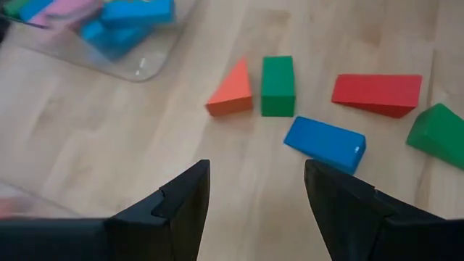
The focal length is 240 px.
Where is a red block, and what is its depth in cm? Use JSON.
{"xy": [384, 94], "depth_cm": 19.5}
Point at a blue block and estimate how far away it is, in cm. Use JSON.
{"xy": [328, 142], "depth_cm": 19.3}
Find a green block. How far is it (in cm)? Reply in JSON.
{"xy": [278, 83], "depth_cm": 21.1}
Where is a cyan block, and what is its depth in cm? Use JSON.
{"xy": [31, 11], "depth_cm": 25.9}
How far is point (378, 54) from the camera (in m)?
0.227
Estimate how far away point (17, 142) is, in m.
0.254
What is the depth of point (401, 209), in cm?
6.2
